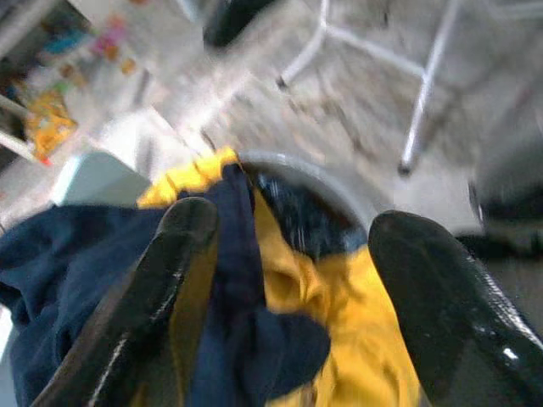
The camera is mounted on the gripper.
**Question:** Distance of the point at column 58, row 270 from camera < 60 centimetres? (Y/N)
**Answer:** Y

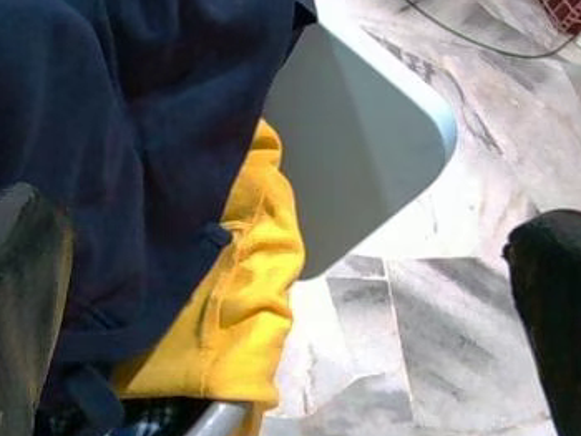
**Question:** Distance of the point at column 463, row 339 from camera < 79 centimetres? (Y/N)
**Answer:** N

